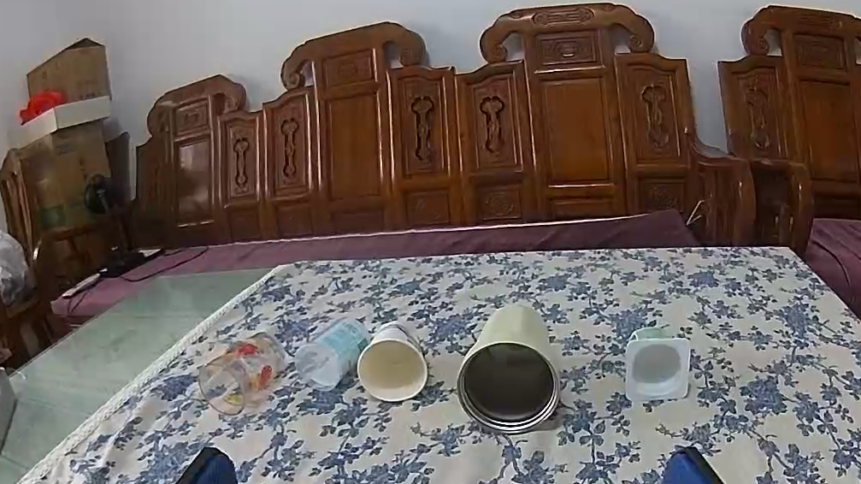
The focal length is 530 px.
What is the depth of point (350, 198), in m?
1.691
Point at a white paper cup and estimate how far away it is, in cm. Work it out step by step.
Location: (392, 370)
Opposite edges: (365, 345), (423, 385)
Span in the image = √((423 − 365)² + (385 − 345)²) = 70 px
Real span ≈ 7.4 cm
Depth = focal length × real span ÷ span in the image = 530 × 7.4 ÷ 70 = 56.0 cm
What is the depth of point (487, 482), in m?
0.419
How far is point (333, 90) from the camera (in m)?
1.639
